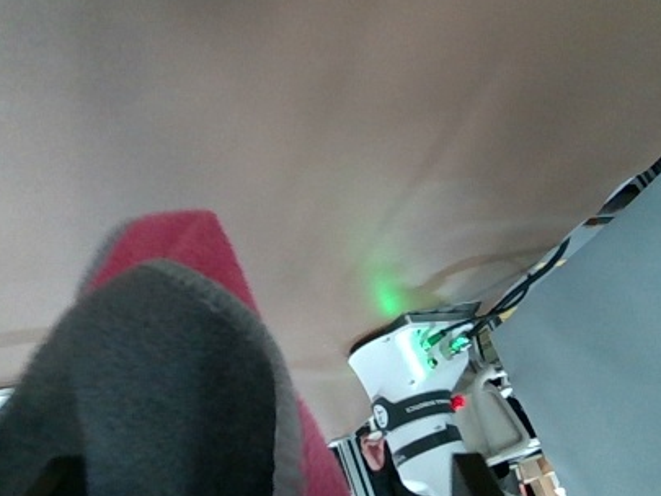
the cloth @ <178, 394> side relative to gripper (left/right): Left
